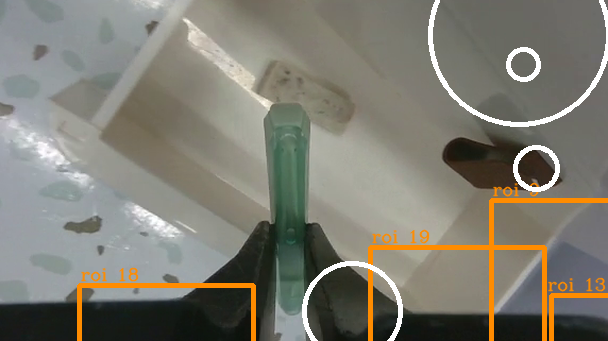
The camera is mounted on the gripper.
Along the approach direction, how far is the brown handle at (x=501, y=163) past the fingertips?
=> 1.3 cm.
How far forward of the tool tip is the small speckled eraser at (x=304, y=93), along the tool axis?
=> 10.0 cm.
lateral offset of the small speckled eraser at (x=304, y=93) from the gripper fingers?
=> Right: 0.7 cm.
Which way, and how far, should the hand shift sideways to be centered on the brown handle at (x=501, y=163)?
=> Right: 7.2 cm.
